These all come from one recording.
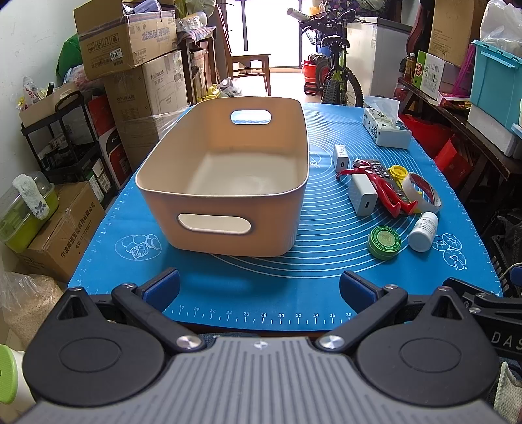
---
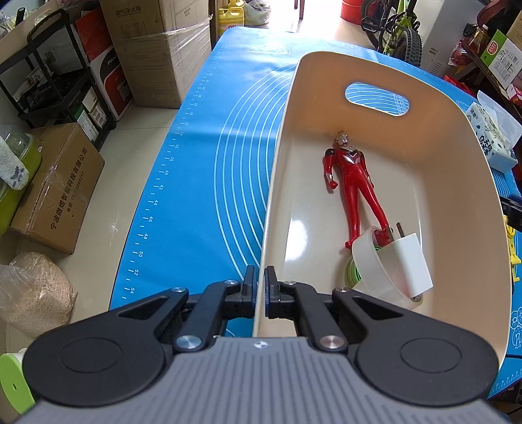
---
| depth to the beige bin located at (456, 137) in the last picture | 0.198 m |
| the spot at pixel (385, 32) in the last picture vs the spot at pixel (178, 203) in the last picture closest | the spot at pixel (178, 203) in the last picture |
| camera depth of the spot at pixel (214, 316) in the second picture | 0.070 m |
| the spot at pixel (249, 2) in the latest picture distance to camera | 1.152 m |
